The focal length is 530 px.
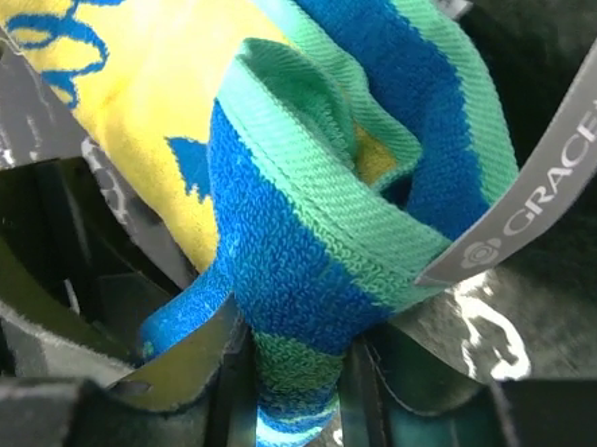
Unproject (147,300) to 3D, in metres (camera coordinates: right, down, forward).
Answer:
(-0.059, 0.030, 0.207)

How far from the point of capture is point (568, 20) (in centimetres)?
11.8

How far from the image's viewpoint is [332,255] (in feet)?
0.322

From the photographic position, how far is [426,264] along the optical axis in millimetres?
100

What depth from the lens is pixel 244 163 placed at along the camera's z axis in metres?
0.102

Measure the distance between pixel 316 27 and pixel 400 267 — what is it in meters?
0.078

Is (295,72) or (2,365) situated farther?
(2,365)

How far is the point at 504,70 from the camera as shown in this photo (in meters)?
0.129

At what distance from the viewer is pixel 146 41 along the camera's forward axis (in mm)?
190

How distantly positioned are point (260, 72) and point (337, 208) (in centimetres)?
4.2

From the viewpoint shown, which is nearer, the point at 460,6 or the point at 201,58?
the point at 460,6

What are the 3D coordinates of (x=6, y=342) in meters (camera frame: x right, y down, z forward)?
(-0.098, 0.040, 0.177)

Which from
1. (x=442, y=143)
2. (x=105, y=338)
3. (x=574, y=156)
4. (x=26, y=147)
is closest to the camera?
(x=574, y=156)

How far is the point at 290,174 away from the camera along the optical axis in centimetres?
9.7

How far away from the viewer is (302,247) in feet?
0.327

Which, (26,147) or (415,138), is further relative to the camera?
(26,147)

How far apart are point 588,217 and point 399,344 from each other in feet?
0.222

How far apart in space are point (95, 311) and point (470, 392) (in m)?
0.178

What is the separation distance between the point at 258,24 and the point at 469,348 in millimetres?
118

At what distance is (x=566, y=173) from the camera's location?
87mm

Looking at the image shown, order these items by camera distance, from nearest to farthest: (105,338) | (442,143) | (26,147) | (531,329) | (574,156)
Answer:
1. (574,156)
2. (442,143)
3. (531,329)
4. (105,338)
5. (26,147)

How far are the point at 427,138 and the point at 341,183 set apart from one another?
0.135ft

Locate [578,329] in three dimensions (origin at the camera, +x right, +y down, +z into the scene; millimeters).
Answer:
(76, 29, 140)
